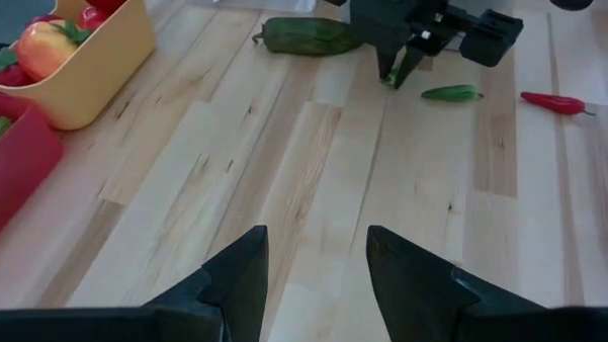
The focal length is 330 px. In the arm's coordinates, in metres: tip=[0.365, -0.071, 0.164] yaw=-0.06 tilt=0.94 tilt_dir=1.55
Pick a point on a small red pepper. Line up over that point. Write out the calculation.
Small red pepper: pixel (563, 105)
Where the gripper would land: (312, 332)
Error right in the image ≈ 0.263 m
Error up in the image ≈ 0.205 m
Image right, in the arm's axes = (cos(yaw), sin(yaw)) = (cos(-0.06), sin(-0.06)) = (0.998, -0.060)
Image up, in the arm's axes = (-sin(yaw), cos(yaw)) = (0.060, 0.998)
Move = error right * image right + error up * image up = 0.263 * (0.998, -0.060) + 0.205 * (0.060, 0.998) = (0.275, 0.189) m
Goal = tip + move = (0.365, -0.071) + (0.275, 0.189) = (0.640, 0.118) m
Length of the move = sqrt(0.275^2 + 0.189^2) = 0.334 m
Lined up to begin with (within 0.02 m)? 0.334 >= 0.02, so no
